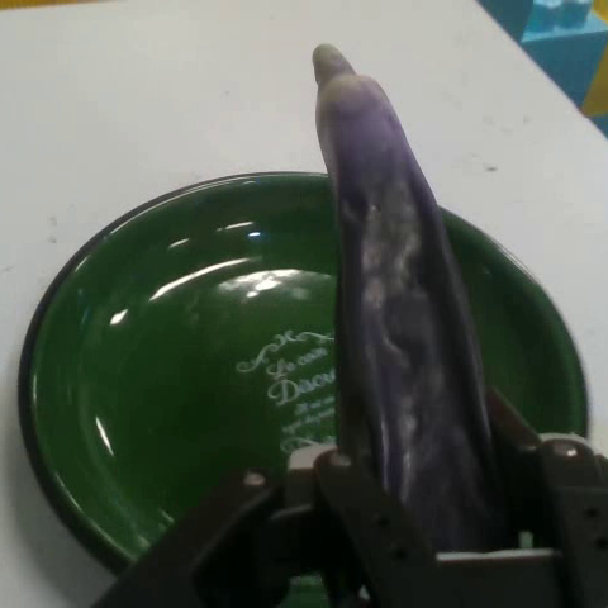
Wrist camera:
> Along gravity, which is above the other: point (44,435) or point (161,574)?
Point (161,574) is higher.
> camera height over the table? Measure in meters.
The camera is at 0.273 m.
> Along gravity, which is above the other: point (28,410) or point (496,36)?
Point (28,410) is higher.
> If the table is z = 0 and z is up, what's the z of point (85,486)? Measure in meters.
It's 0.023 m up.
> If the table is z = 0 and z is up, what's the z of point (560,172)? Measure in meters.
Its height is 0.000 m.
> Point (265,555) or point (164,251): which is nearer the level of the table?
It's point (164,251).
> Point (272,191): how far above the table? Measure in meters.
It's 0.026 m up.
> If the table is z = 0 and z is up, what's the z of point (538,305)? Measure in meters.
Its height is 0.031 m.
